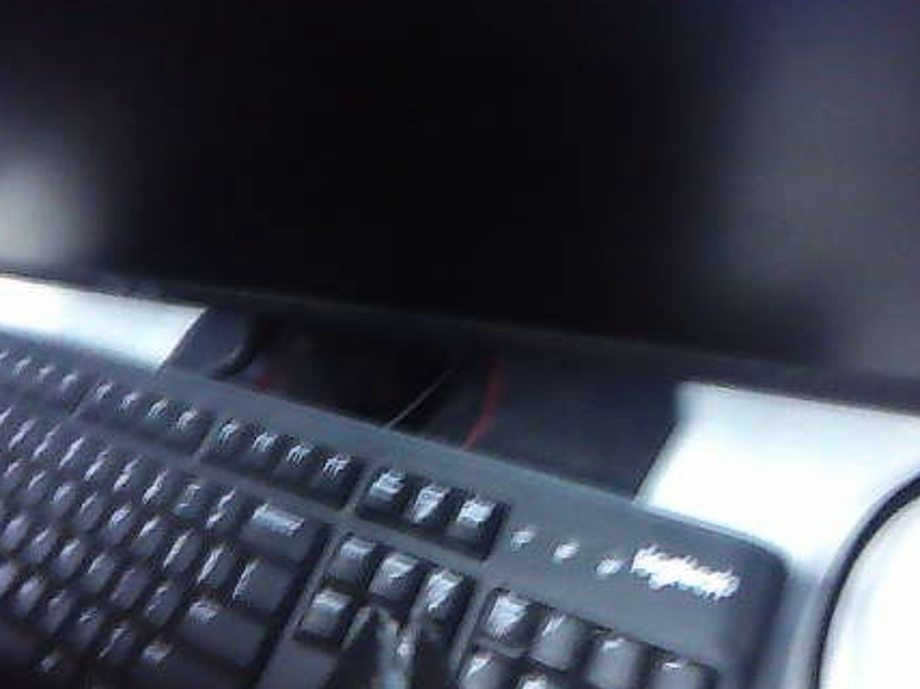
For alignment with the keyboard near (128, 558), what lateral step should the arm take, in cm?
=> 13.6 to the left
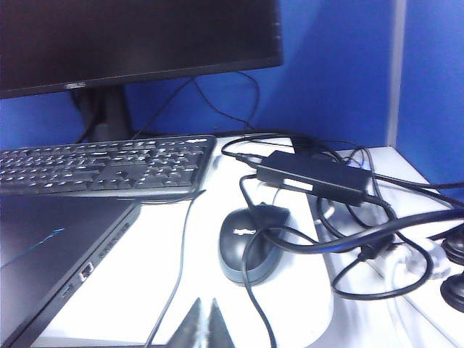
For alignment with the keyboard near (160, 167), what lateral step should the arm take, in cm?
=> 10.3 to the left
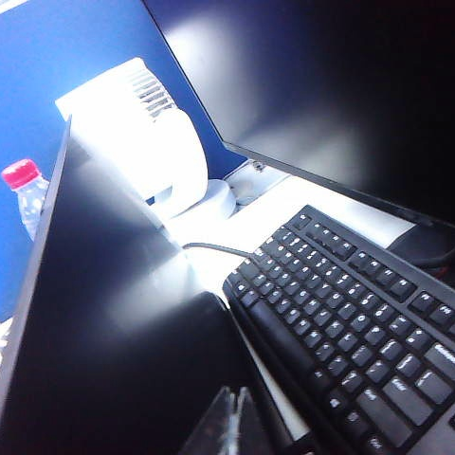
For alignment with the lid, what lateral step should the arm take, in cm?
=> 25.9 to the left
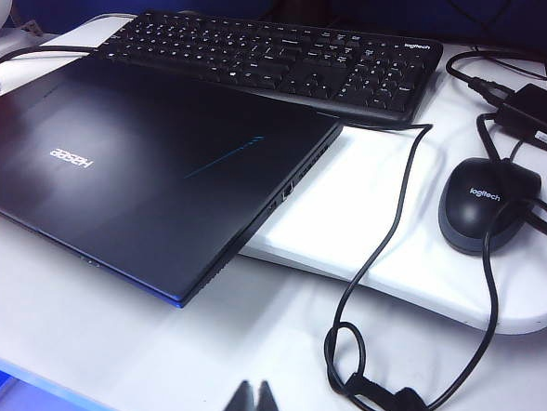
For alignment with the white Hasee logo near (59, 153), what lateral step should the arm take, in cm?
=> 20.0 to the left
